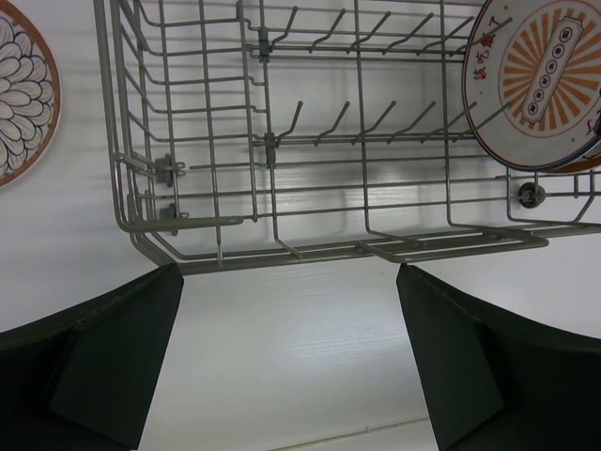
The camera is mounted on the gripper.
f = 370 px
The forward distance from the fingertips along the tool axis to the plate at pixel (532, 72) is 0.282 meters.
The rack at pixel (220, 164) is positioned to the gripper's left.
Along the camera's viewing axis, the rack at pixel (220, 164) is 0.403 meters out.
